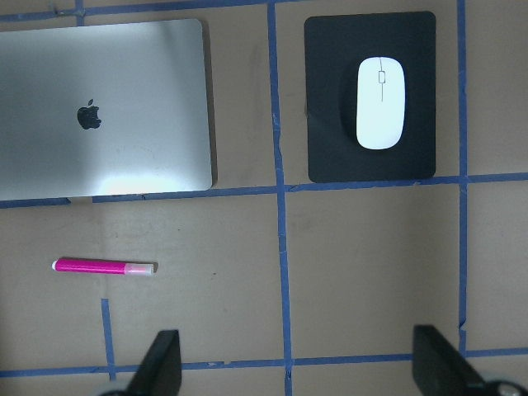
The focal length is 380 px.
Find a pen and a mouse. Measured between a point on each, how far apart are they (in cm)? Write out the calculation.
Pen: at (104, 268), depth ≈ 51.4 cm
Mouse: at (379, 102), depth ≈ 46.9 cm
Offset across the image ≈ 41.3 cm
Depth offset = 51.4 - 46.9 = 4.5 cm
Distance = √(offset across the image² + depth offset²) = √(41.3² + 4.5²) = 41.5 cm
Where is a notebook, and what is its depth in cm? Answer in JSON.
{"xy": [148, 82], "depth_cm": 48.9}
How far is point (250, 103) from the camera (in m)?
0.495
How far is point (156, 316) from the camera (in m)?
0.529
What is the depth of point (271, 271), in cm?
51.9
